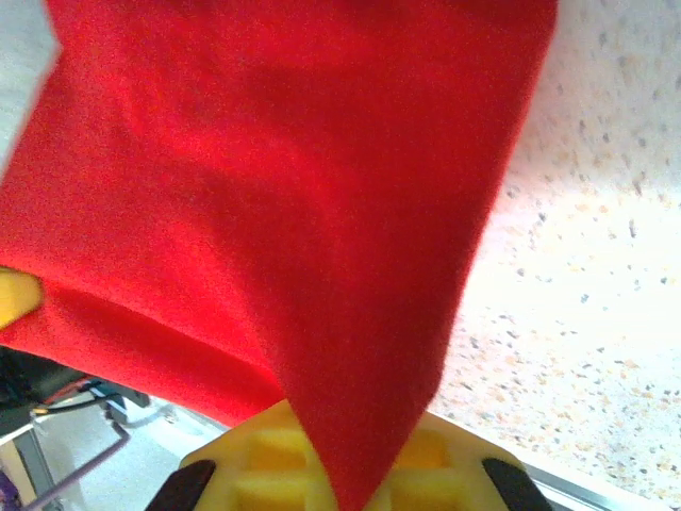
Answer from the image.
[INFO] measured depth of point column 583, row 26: 5.0 in
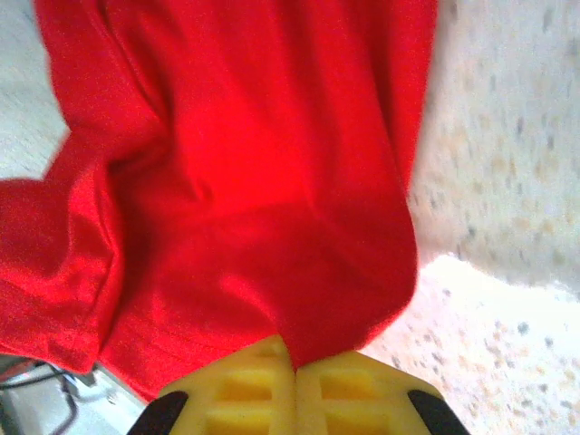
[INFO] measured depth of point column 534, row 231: 3.9 in
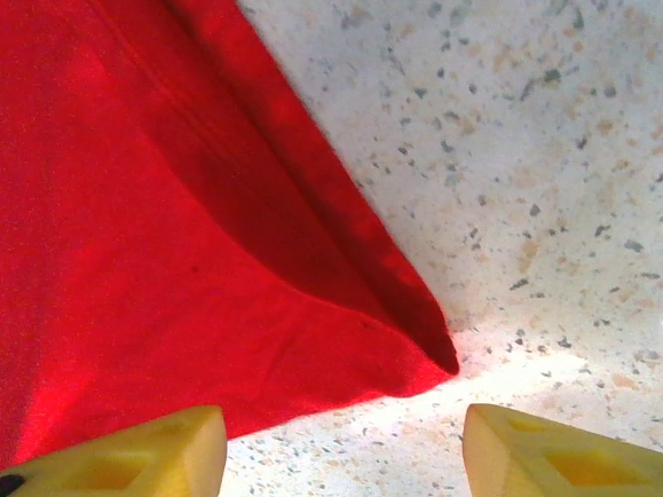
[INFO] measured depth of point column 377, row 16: 4.0 in
